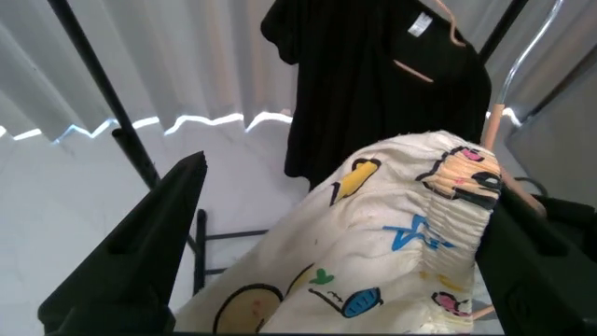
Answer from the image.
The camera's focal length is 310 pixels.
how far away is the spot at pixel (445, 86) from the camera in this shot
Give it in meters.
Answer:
0.49
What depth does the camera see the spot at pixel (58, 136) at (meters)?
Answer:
1.43
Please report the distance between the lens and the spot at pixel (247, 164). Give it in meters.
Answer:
1.44
